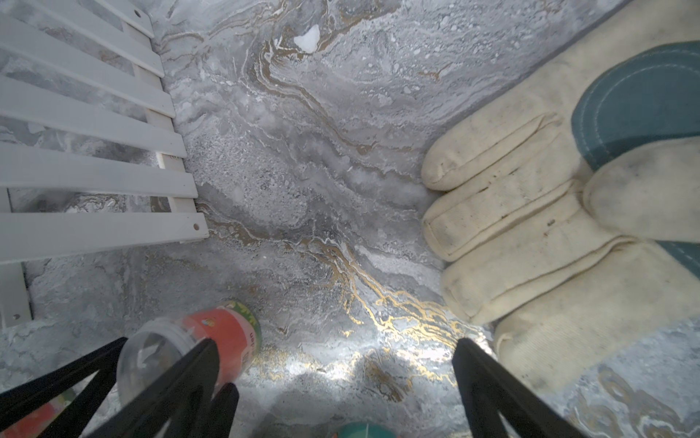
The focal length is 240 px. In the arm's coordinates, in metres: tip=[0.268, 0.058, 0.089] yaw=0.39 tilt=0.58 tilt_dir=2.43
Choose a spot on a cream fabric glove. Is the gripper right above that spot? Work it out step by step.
Cream fabric glove: at (529, 211)
Going straight down, the gripper lands at: (372, 296)
Error right in the image ~ 0.091 m
Error up in the image ~ 0.056 m
Image right, in the arm's axes = (cos(yaw), sin(yaw)) = (cos(0.39), sin(0.39)) = (0.925, 0.380)
Image up, in the arm's axes = (-sin(yaw), cos(yaw)) = (-0.380, 0.925)
Move = error right * image right + error up * image up = 0.091 * (0.925, 0.380) + 0.056 * (-0.380, 0.925) = (0.063, 0.086) m
Goal = tip + move = (0.268, 0.058) + (0.063, 0.086) = (0.331, 0.144) m
Length of the move = sqrt(0.063**2 + 0.086**2) = 0.107 m
Lined up (within 0.02 m)? 0.107 >= 0.02, so no
